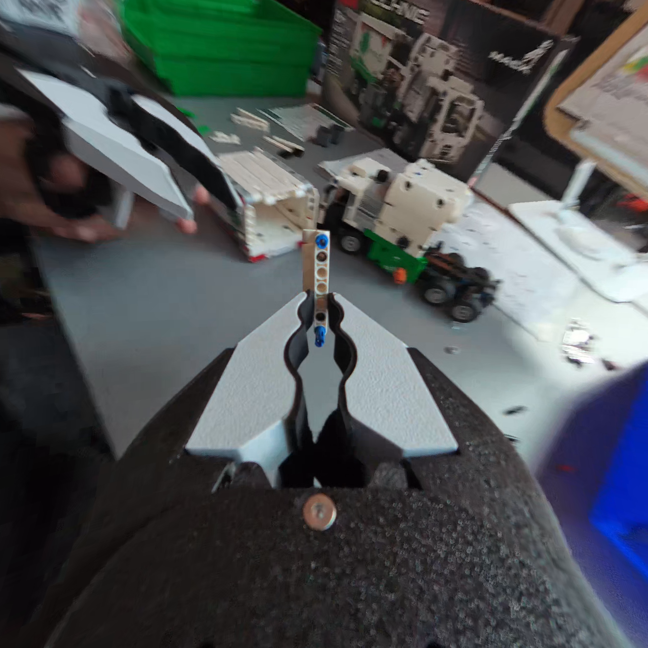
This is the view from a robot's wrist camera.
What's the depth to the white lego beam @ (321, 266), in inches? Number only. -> 5.5
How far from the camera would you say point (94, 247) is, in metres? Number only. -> 0.243
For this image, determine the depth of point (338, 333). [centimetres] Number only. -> 10.4
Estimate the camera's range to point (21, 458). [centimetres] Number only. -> 23.9
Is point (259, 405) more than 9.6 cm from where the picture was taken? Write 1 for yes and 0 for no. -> 0
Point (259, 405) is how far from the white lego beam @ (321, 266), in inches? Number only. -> 3.3
